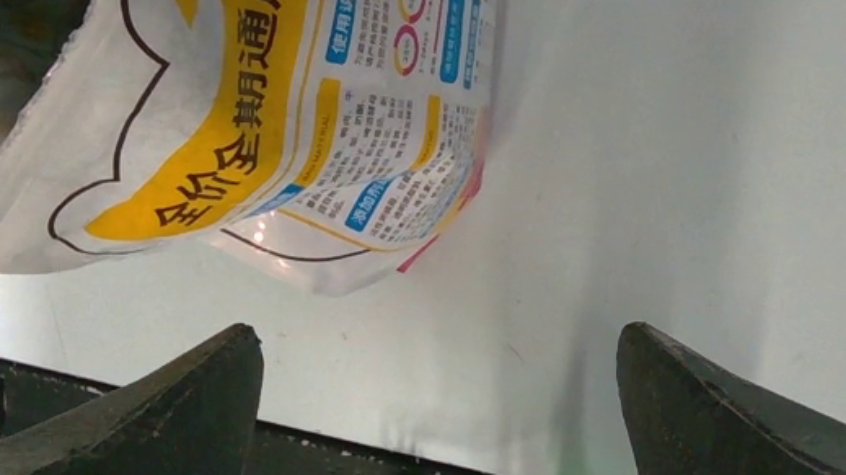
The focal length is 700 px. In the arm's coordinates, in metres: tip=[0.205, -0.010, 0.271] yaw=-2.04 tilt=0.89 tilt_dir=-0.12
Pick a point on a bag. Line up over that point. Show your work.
Bag: at (281, 71)
Where the gripper would land: (632, 251)
Gap right in the picture ~ -0.071 m
Gap up in the picture ~ 0.069 m
Picture right, in the arm's axes = (cos(yaw), sin(yaw)) = (cos(-2.04), sin(-2.04)) = (-0.452, -0.892)
Picture up, in the arm's axes = (-sin(yaw), cos(yaw)) = (0.892, -0.452)
Move = gap right * picture right + gap up * picture up = -0.071 * (-0.452, -0.892) + 0.069 * (0.892, -0.452) = (0.094, 0.032) m
New position = tip + move = (0.205, -0.010) + (0.094, 0.032) = (0.299, 0.022) m
Distance to move = sqrt(0.094**2 + 0.032**2) = 0.099 m
Lined up before the move (within 0.02 m)? 0.099 >= 0.02, so no
